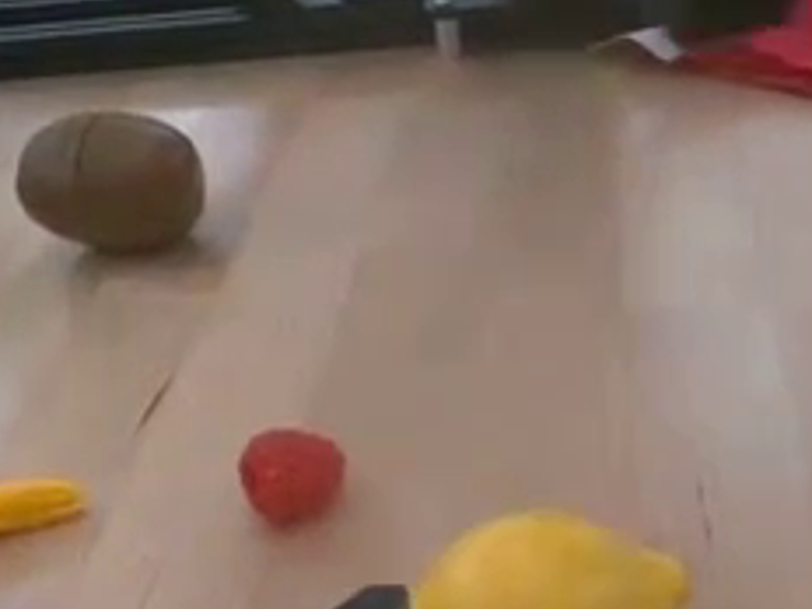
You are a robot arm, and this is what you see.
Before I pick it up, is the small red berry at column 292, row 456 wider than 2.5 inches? nope
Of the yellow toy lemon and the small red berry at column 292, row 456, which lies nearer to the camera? yellow toy lemon
